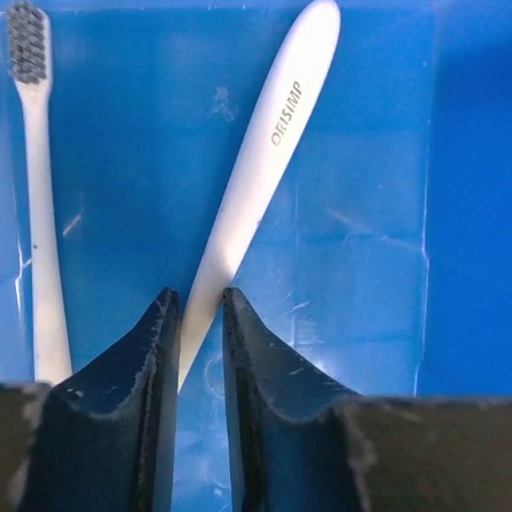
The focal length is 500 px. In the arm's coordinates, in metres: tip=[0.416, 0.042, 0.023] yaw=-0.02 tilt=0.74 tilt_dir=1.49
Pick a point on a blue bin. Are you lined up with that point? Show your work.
Blue bin: at (463, 265)
Where the gripper would land if it went straight down: (201, 300)
Error right in the image ≈ 0.074 m
Error up in the image ≈ 0.012 m
Image right, in the arm's axes = (cos(yaw), sin(yaw)) = (cos(-0.02), sin(-0.02)) = (1.000, -0.020)
Image up, in the arm's axes = (-sin(yaw), cos(yaw)) = (0.020, 1.000)
Move = error right · image right + error up · image up = 0.074 · (1.000, -0.020) + 0.012 · (0.020, 1.000) = (0.074, 0.011) m
New position = tip + move = (0.416, 0.042) + (0.074, 0.011) = (0.490, 0.053) m
Distance to move = √(0.074² + 0.011²) = 0.075 m
Lined up (within 0.02 m)? 0.075 ≥ 0.02, so no
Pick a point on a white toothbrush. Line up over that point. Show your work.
White toothbrush: at (303, 60)
Where the gripper would land if it went straight down: (201, 300)
Error right in the image ≈ 0.027 m
Error up in the image ≈ 0.068 m
Image right, in the arm's axes = (cos(yaw), sin(yaw)) = (cos(-0.02), sin(-0.02)) = (1.000, -0.020)
Image up, in the arm's axes = (-sin(yaw), cos(yaw)) = (0.020, 1.000)
Move = error right · image right + error up · image up = 0.027 · (1.000, -0.020) + 0.068 · (0.020, 1.000) = (0.028, 0.067) m
New position = tip + move = (0.416, 0.042) + (0.028, 0.067) = (0.444, 0.109) m
Distance to move = √(0.028² + 0.067²) = 0.073 m
Lined up to begin with (within 0.02 m)? 0.073 ≥ 0.02, so no
